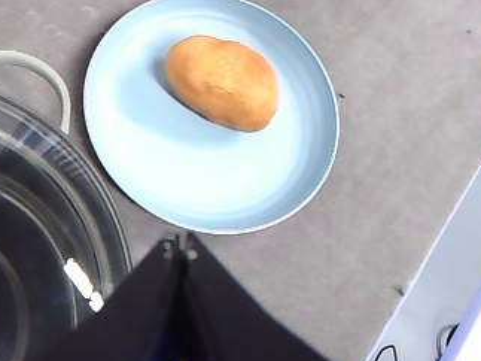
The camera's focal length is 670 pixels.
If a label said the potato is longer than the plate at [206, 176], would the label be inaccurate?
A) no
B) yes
B
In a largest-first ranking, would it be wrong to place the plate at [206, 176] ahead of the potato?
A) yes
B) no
B
